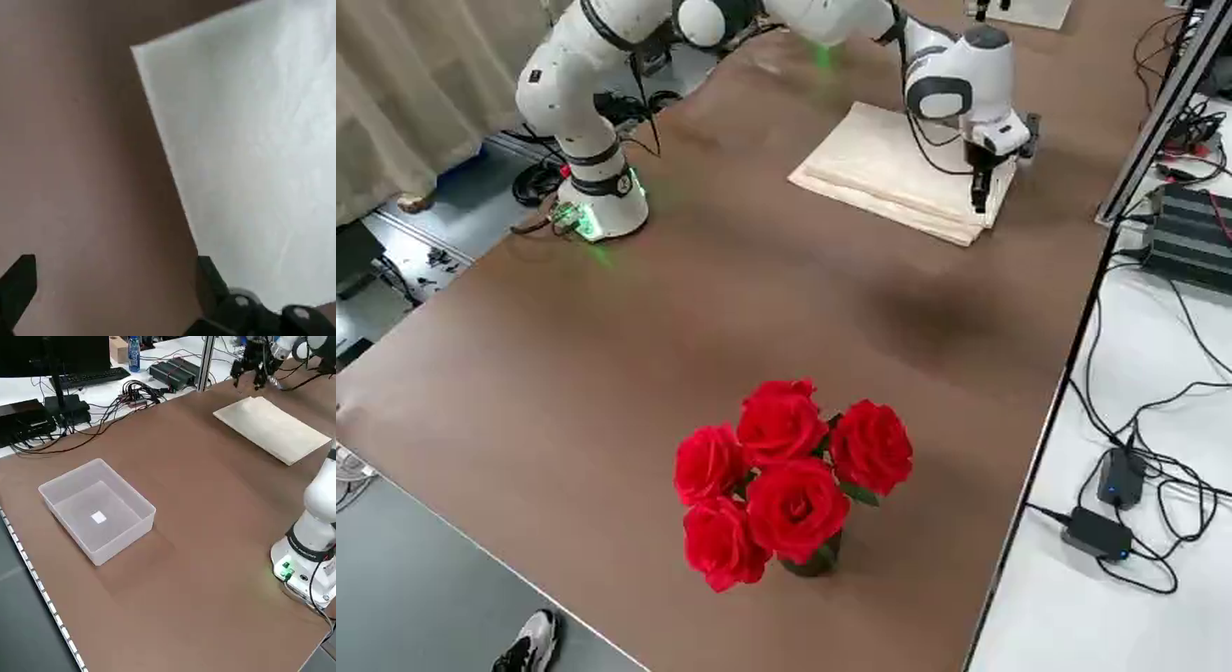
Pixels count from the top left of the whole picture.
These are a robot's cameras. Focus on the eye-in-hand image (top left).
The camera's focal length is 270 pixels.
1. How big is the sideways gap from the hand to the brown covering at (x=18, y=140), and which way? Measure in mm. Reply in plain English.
The side offset from the fingertips to the brown covering at (x=18, y=140) works out to 166 millimetres left.
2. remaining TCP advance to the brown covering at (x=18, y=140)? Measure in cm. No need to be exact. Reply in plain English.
The forward offset of the brown covering at (x=18, y=140) from the gripper's fingertips along the approach axis is 26 centimetres.
